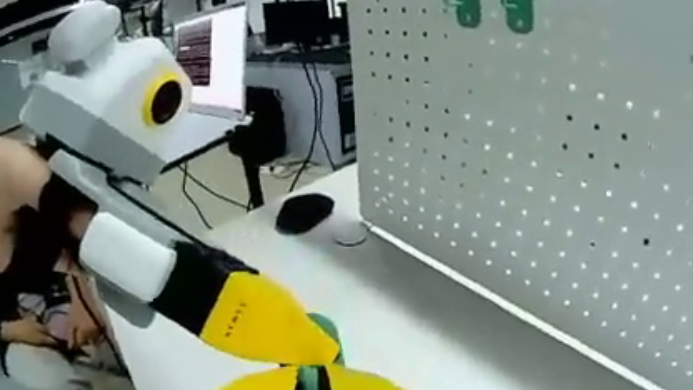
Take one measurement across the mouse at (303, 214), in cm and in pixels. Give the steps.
Physical size ≈ 8.0 cm
Edge pixels: (279, 214), (329, 214)
Apparent size = 329 - 279 = 50 px
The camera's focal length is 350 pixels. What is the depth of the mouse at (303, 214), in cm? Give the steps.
Distance = focal length * physical size / apparent size = 350 * 8.0 / 50 = 56.0 cm
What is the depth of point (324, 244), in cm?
50.7
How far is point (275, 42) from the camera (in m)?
2.748
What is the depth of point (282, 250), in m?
0.503
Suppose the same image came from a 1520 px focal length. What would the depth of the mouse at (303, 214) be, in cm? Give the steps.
Distance = focal length * physical size / apparent size = 1520 * 8.0 / 50 = 243.2 cm
